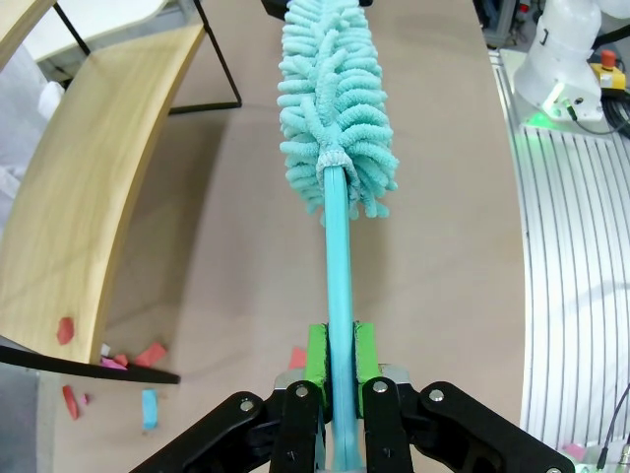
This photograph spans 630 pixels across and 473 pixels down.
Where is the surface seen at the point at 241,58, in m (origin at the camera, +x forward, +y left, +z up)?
(0.563, 0.138, 0.324)

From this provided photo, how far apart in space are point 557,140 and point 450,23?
0.315m

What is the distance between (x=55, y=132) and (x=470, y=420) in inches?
18.98

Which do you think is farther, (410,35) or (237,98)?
(410,35)

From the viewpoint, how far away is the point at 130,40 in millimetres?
385

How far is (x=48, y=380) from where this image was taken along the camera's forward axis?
394 mm

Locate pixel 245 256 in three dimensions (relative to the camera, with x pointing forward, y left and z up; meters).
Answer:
(0.424, 0.089, -0.017)

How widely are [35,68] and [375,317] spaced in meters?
0.765

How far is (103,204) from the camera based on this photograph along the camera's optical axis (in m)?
0.283

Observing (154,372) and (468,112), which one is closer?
(154,372)

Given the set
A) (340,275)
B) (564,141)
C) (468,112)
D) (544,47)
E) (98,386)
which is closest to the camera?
(340,275)

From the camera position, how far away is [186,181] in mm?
478

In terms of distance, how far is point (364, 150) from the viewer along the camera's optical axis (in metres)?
0.159

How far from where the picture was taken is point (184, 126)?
0.520 meters

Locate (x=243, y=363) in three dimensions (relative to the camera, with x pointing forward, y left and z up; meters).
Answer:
(0.378, 0.085, -0.134)

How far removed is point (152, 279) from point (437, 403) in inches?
16.54

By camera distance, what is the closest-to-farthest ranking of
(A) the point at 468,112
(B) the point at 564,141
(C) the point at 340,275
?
(C) the point at 340,275
(A) the point at 468,112
(B) the point at 564,141

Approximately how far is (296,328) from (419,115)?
331mm

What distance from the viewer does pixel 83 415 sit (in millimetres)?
371

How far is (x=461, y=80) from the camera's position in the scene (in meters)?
0.489

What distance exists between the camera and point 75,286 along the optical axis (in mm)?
258

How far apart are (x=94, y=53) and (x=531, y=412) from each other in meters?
0.837

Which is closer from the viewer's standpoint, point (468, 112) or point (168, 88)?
point (168, 88)
